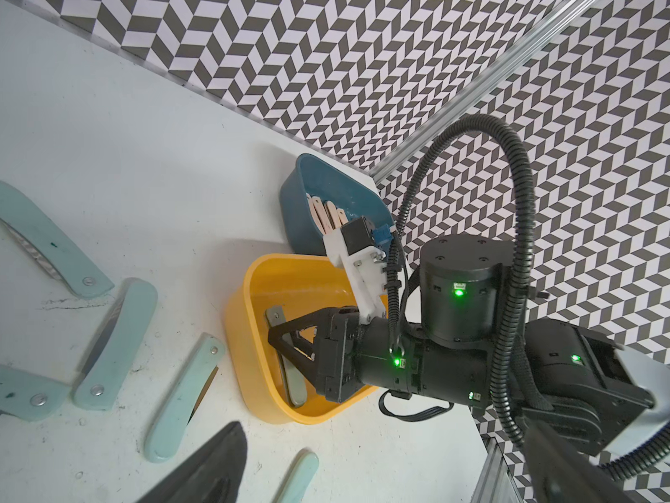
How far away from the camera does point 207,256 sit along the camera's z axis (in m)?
0.333

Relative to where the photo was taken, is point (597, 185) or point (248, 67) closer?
point (248, 67)

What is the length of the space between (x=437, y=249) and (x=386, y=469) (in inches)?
13.40

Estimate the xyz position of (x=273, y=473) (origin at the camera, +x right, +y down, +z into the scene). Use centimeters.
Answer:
(-5.9, 20.2, 27.1)

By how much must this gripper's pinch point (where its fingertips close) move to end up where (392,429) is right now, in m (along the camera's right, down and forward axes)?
(0.076, 0.201, 0.320)

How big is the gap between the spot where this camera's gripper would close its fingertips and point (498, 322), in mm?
122

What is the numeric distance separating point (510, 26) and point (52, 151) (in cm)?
75.8

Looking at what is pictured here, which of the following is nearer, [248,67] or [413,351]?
[413,351]

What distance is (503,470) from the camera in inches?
22.51

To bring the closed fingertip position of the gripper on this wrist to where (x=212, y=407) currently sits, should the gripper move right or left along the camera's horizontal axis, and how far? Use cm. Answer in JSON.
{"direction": "left", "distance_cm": 12.2}

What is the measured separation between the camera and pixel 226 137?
44.7 centimetres

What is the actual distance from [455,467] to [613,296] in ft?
1.514

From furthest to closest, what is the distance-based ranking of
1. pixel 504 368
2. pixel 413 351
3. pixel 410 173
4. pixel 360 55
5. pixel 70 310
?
pixel 410 173 > pixel 360 55 > pixel 70 310 > pixel 413 351 > pixel 504 368

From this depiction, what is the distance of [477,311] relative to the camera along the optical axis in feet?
0.545

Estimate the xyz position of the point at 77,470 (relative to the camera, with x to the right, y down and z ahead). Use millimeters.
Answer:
(-164, 132, 197)

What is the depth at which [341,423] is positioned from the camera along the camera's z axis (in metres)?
0.352

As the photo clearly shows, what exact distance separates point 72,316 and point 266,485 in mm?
207

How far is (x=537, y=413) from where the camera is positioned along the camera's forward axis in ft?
0.510

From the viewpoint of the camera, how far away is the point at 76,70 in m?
0.333

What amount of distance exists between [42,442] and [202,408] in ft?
0.306

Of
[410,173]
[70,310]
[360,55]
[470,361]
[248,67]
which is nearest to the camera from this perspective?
[470,361]

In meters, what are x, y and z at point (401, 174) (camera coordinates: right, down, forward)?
(0.203, -0.209, 0.824)

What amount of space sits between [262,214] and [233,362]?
0.665 ft

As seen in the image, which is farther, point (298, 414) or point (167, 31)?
point (167, 31)

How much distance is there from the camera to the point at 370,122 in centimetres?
67.2

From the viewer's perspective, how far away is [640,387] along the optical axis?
0.491ft

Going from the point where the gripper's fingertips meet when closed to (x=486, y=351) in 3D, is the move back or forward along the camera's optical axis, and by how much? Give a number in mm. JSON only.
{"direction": "forward", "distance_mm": 94}
